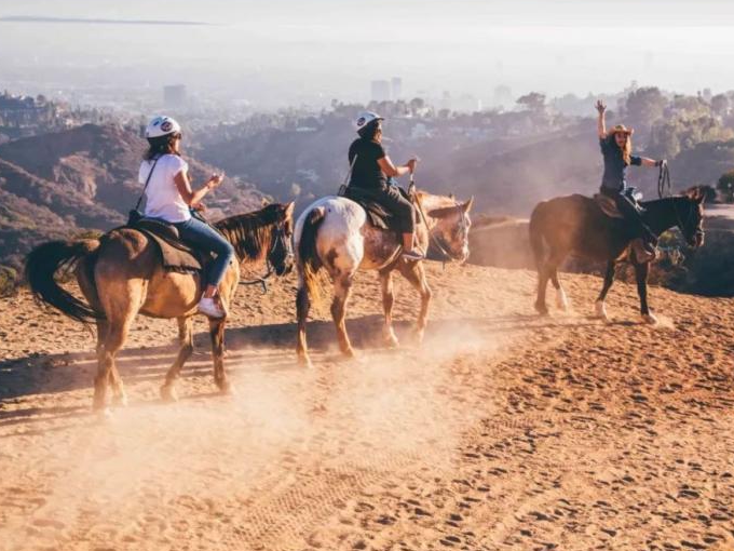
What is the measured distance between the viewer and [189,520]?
6.98 metres

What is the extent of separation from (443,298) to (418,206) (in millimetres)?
3755

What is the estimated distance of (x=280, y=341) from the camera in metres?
13.1

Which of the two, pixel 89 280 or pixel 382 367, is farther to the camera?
pixel 382 367

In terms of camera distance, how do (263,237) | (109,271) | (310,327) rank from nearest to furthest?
(109,271) → (263,237) → (310,327)

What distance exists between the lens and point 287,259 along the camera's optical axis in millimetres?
10725

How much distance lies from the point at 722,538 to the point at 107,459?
6.64 m

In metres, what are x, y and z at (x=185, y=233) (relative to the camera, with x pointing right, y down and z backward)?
(-2.43, -0.56, -9.39)

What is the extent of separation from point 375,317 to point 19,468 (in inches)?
320

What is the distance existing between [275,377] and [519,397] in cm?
385

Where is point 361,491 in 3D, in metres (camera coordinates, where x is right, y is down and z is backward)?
(-0.07, 2.38, -7.78)

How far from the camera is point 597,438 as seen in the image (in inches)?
374

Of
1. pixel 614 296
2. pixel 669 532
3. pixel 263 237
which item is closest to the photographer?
pixel 669 532

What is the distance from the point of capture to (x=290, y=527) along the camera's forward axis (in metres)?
6.99

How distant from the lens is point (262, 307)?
1495 centimetres

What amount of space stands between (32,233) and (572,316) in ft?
240

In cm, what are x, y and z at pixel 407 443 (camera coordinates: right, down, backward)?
(52, 216, -906)

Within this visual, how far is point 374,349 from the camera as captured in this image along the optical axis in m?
12.9

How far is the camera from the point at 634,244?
15012 mm

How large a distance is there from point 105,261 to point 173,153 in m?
1.64

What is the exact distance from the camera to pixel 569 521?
729cm

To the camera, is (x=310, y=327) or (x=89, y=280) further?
(x=310, y=327)

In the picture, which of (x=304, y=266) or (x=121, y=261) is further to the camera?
(x=304, y=266)
